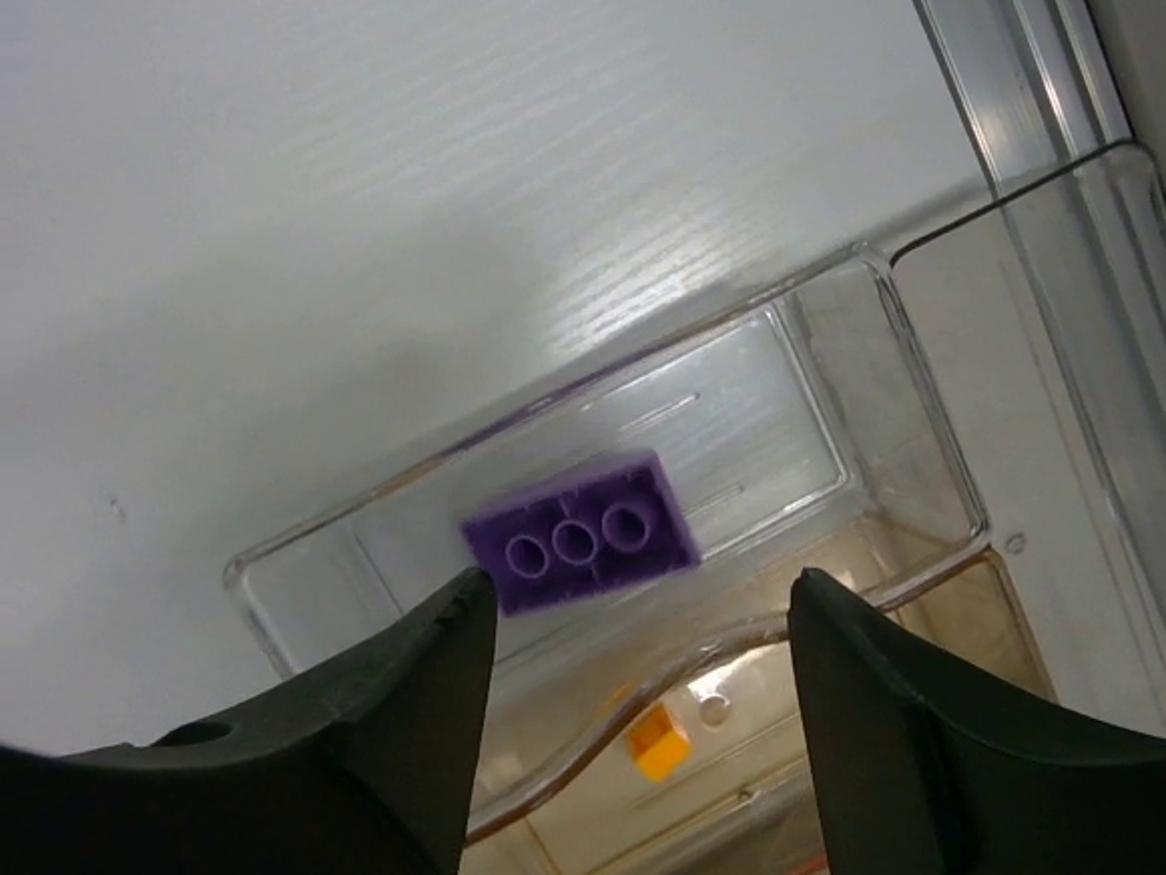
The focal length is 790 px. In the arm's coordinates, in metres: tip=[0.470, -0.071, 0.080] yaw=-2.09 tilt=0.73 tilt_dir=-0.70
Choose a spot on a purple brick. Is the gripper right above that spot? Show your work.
Purple brick: at (595, 528)
Going straight down, the gripper lands at: (604, 520)
Error right in the image ≈ -0.002 m
Error up in the image ≈ -0.002 m
Image right, in the arm's axes = (cos(yaw), sin(yaw)) = (cos(-2.09), sin(-2.09)) = (-0.496, -0.868)
Image up, in the arm's axes = (-sin(yaw), cos(yaw)) = (0.868, -0.496)
Move = error right × image right + error up × image up = -0.002 × (-0.496, -0.868) + (-0.002) × (0.868, -0.496) = (-0.001, 0.003) m
New position = tip + move = (0.470, -0.071) + (-0.001, 0.003) = (0.469, -0.068) m
Length of the move = √((-0.001)² + 0.003²) = 0.003 m
Lined up (within 0.02 m)? 0.003 < 0.02, so yes
